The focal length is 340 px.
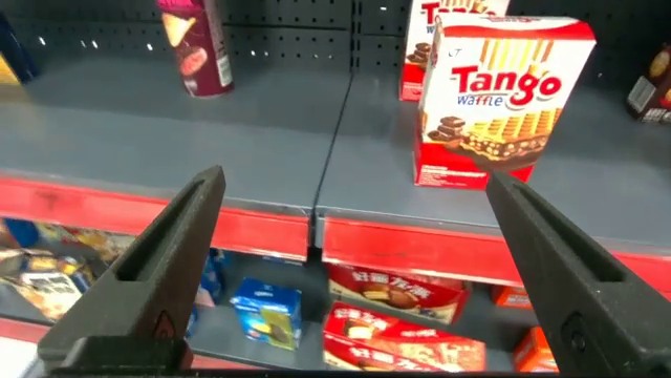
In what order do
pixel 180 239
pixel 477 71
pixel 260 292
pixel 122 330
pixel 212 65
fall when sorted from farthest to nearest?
pixel 260 292, pixel 212 65, pixel 477 71, pixel 180 239, pixel 122 330

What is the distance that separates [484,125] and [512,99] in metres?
0.026

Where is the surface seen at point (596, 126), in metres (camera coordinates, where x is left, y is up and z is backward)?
(-0.291, 0.068, -0.382)

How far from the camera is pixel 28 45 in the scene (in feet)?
1.882

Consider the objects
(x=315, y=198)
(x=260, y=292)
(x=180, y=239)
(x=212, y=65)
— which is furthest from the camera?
(x=260, y=292)

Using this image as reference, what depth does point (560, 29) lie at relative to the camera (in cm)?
22.9

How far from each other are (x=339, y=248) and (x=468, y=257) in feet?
0.349

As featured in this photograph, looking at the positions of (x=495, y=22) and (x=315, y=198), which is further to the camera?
(x=315, y=198)

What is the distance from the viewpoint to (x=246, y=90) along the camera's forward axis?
0.456 meters

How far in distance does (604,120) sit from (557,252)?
40.8 cm

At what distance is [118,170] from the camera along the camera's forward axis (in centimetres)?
33.9

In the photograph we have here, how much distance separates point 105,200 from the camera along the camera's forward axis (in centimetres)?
32.6

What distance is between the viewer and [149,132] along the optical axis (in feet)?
1.279

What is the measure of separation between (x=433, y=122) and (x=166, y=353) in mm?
247

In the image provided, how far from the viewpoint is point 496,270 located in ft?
0.903

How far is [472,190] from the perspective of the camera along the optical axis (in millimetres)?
303

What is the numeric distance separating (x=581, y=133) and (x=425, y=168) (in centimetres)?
20.9

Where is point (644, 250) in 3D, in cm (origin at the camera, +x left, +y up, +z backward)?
(-23.1, -4.8, -25.6)

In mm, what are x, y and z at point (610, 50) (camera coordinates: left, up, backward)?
(-372, 185, -462)

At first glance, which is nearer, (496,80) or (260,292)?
(496,80)

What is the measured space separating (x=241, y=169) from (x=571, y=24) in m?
0.293

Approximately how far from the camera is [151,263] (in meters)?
0.083

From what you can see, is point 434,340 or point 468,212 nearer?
point 468,212
